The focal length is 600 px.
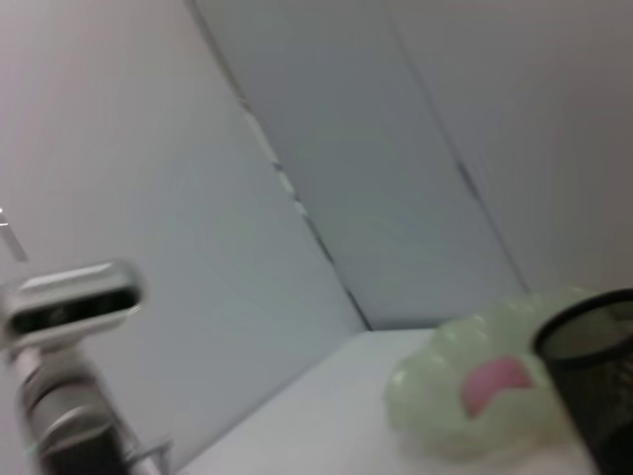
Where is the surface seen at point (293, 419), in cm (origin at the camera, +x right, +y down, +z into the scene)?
(-4.1, 24.5, 81.8)

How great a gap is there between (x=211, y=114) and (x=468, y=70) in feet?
1.62

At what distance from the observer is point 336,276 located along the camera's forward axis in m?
1.03

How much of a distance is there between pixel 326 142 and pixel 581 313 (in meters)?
0.52

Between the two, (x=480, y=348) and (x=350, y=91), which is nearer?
(x=480, y=348)

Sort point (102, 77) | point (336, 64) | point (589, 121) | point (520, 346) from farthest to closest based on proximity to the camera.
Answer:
point (102, 77)
point (336, 64)
point (520, 346)
point (589, 121)

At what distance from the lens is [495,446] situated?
500mm

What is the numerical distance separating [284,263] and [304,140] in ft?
0.70

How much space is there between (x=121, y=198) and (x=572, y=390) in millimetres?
713

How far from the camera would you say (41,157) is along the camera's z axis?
2.817 feet

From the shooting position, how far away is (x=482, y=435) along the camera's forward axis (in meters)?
0.48

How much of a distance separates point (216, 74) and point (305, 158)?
21.2 centimetres

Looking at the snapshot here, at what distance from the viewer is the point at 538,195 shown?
60.8 cm

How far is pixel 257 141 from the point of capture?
1002 millimetres

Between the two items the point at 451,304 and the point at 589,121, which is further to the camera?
the point at 451,304

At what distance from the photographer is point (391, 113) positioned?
28.47 inches

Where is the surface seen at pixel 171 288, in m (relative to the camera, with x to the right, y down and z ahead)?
(-0.231, 0.075, 0.913)

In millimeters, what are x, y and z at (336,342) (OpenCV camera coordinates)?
(23, 178, 1022)

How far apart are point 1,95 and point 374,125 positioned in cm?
52.6

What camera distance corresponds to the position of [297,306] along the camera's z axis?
100.0cm

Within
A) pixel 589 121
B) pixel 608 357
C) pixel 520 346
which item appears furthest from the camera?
pixel 520 346

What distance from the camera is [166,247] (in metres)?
0.92

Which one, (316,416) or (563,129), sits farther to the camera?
(316,416)
